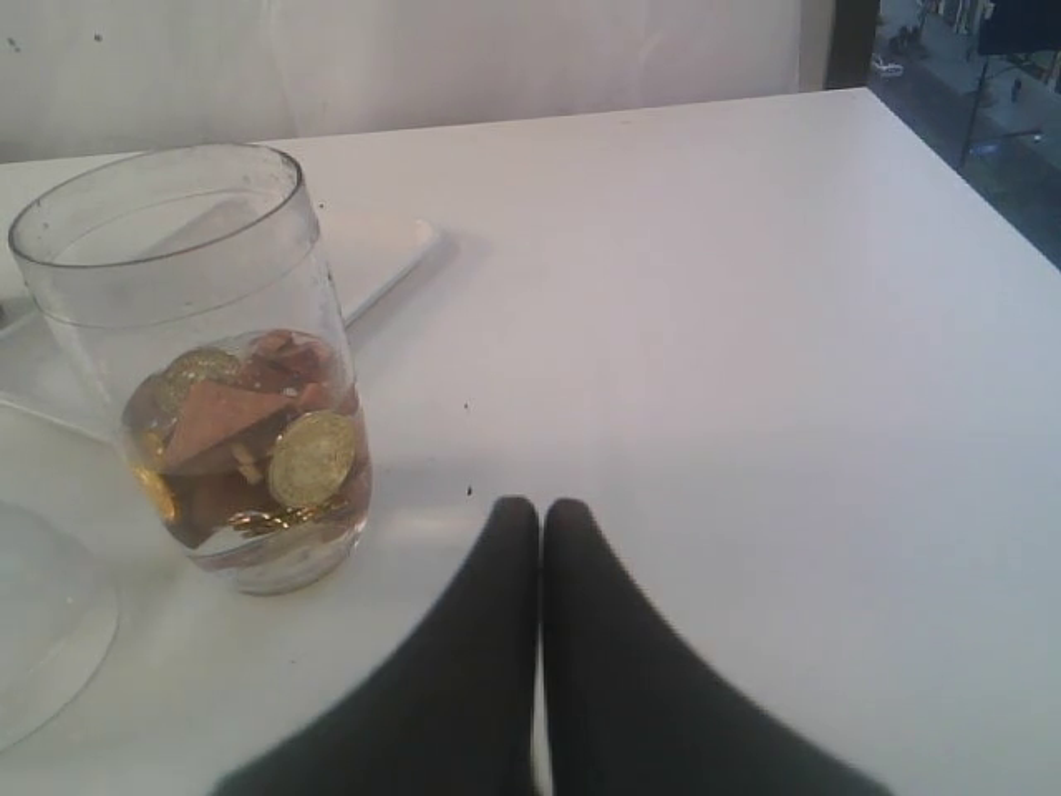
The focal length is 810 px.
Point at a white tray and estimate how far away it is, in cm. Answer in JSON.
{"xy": [373, 247], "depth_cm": 54.8}
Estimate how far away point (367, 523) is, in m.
0.35
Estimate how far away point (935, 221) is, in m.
0.52
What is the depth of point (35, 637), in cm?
31.8
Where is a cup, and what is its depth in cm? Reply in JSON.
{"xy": [174, 266], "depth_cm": 22.5}
